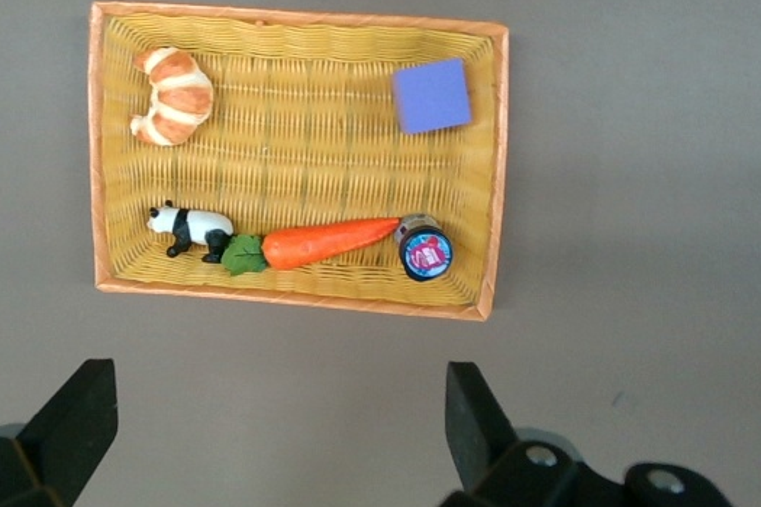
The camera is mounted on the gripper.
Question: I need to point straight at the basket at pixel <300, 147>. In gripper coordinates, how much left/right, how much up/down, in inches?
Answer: You'd move 0.3 in left and 2.4 in up.

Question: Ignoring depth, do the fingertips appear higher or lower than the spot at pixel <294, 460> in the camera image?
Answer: In the camera image, the fingertips appear higher than the spot at pixel <294, 460>.

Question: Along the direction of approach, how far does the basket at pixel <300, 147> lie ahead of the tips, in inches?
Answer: About 17.1 in along the axis.

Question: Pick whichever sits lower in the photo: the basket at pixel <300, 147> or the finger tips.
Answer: The finger tips are lower in the photo.

